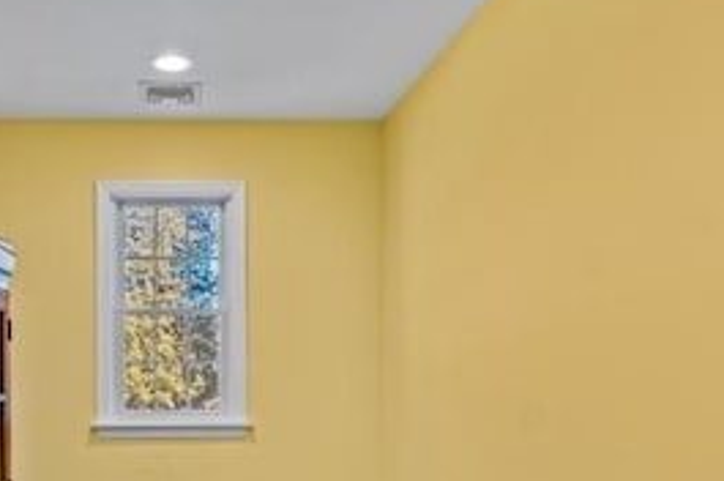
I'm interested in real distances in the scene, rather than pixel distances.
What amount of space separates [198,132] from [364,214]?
34.8 inches

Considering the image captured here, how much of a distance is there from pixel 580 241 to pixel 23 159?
2741 mm

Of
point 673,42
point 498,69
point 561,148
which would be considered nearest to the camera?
point 673,42

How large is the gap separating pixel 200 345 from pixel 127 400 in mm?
445

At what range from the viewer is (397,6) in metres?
2.89

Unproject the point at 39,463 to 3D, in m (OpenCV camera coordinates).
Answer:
(-1.51, 1.05, 3.81)

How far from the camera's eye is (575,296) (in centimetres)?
223

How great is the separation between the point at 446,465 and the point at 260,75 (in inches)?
65.2

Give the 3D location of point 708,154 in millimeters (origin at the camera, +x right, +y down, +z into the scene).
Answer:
(609, -146, 1738)

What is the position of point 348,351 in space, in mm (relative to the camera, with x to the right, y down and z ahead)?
(-79, 535, 4172)

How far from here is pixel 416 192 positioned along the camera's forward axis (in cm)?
369

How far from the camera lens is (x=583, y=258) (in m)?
2.20

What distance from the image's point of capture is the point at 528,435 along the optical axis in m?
2.47

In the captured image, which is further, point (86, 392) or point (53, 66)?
point (86, 392)

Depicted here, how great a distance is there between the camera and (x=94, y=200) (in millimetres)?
3980

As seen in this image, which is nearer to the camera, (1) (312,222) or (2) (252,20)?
(2) (252,20)

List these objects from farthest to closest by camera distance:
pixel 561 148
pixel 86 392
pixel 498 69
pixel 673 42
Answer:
pixel 86 392
pixel 498 69
pixel 561 148
pixel 673 42

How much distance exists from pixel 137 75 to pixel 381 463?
82.6 inches

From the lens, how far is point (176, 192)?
407 cm

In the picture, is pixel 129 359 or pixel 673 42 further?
pixel 129 359

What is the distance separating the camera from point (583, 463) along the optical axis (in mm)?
2145

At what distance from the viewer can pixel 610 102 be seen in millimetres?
2099

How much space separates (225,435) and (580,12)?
2.54m
